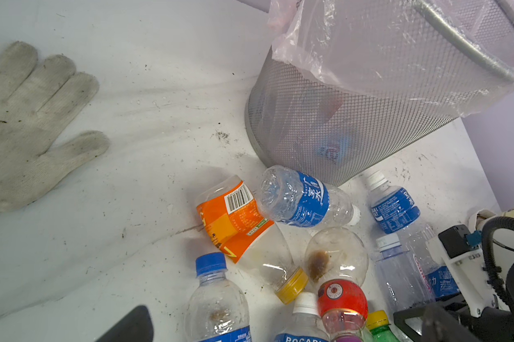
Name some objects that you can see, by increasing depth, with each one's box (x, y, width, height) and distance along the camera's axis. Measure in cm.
clear plastic bottle: [256, 165, 105, 64]; 31.5 cm
clear plastic bottle: [196, 176, 112, 128]; 31.8 cm
clear plastic bottle: [303, 227, 66, 60]; 33.4 cm
Pocari Sweat bottle: [365, 171, 94, 130]; 42.8 cm

